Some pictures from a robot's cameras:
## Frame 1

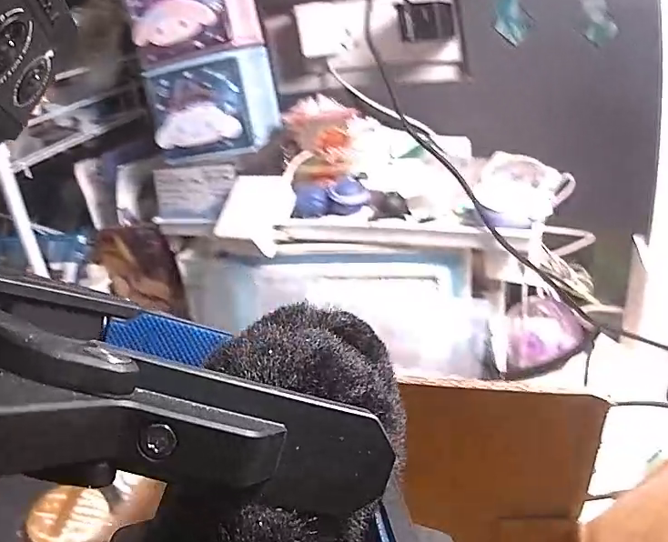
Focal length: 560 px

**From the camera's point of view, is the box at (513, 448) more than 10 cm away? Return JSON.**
{"estimate": true}

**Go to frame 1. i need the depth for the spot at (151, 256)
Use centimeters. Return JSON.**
{"estimate_cm": 51.9}

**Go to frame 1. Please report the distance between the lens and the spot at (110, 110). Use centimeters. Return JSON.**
{"estimate_cm": 56.6}

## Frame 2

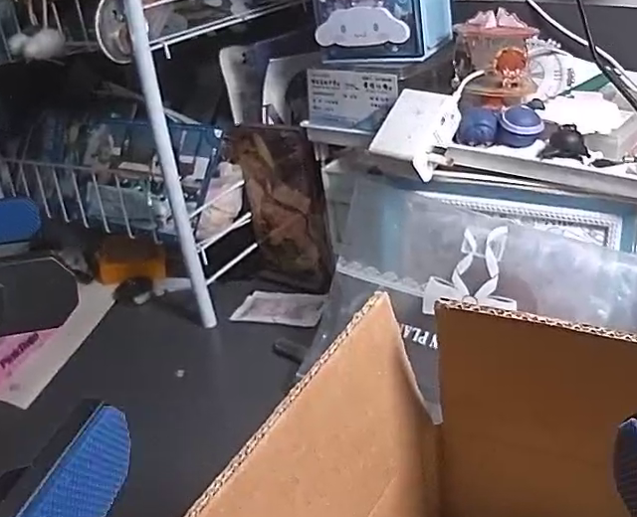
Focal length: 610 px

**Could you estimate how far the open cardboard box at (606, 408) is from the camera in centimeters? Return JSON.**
{"estimate_cm": 20.4}

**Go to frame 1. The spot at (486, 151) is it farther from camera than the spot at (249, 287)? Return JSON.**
{"estimate": true}

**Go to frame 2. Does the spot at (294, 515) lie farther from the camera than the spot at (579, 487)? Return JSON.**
{"estimate": false}

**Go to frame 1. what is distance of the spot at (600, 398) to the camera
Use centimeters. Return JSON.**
{"estimate_cm": 19.3}

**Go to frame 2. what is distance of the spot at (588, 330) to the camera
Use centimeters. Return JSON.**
{"estimate_cm": 19.4}

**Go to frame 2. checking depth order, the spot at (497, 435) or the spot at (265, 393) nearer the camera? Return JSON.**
{"estimate": "spot at (497, 435)"}

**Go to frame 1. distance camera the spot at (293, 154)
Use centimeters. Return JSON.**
{"estimate_cm": 47.9}

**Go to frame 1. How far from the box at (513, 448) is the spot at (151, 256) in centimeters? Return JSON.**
{"estimate_cm": 40.2}

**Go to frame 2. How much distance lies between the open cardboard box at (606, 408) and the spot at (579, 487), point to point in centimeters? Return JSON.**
{"estimate_cm": 5.0}

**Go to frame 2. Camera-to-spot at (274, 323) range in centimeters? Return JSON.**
{"estimate_cm": 54.3}

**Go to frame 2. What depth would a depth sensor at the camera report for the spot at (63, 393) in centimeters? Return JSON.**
{"estimate_cm": 49.5}

